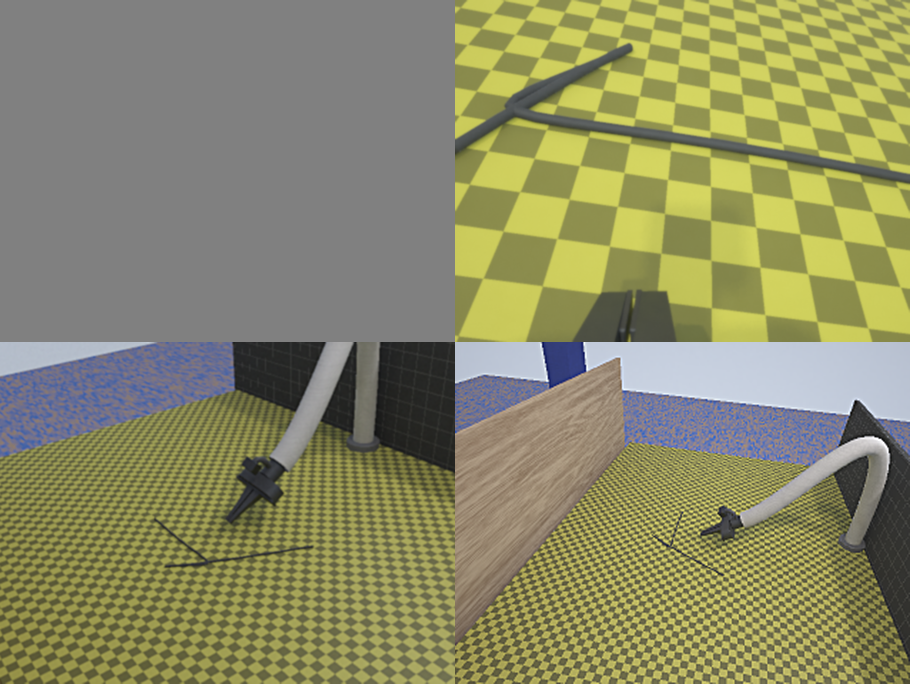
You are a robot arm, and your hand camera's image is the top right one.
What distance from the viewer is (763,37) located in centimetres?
29.7

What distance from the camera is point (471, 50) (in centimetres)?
22.3

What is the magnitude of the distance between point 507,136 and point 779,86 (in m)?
0.157

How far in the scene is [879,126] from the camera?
24.4cm

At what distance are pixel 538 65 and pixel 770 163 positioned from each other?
0.434ft

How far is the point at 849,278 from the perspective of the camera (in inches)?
6.44

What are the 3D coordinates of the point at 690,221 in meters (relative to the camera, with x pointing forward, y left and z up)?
(0.169, -0.003, -0.020)

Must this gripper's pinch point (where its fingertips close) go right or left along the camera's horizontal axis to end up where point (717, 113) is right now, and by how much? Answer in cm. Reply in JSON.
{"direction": "right", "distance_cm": 3.1}

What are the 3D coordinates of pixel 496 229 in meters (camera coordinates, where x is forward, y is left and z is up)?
(0.150, 0.066, -0.021)

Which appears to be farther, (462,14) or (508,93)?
(462,14)

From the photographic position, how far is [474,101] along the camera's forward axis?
0.195 m

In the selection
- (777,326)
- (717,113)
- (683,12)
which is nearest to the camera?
(777,326)

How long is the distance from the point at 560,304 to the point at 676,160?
0.083m

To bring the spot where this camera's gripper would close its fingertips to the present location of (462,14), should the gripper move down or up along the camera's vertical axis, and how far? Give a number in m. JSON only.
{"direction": "up", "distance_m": 0.125}

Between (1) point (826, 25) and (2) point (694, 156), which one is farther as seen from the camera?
(1) point (826, 25)

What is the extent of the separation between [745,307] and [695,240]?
0.102ft

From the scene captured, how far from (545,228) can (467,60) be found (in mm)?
116

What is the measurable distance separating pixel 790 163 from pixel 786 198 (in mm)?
24

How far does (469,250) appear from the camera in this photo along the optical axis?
142mm

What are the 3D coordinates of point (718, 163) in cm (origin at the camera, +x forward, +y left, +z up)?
(19.6, -1.7, 0.4)

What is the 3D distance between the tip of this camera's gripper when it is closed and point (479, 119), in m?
0.123

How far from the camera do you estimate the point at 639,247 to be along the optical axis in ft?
0.512

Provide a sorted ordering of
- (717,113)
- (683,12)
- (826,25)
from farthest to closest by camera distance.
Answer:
(826,25) > (683,12) > (717,113)

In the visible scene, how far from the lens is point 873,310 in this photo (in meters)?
0.155

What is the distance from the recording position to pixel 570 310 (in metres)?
0.134

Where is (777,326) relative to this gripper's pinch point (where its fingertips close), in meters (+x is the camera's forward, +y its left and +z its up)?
(0.033, -0.045, -0.019)
